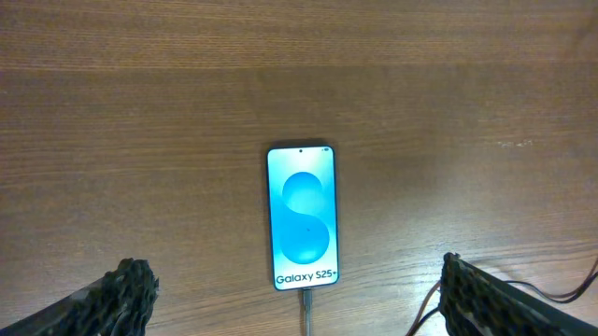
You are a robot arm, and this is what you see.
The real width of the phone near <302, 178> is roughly 0.073 m.
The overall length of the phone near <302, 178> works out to 0.155 m.
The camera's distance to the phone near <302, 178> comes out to 0.328 m.
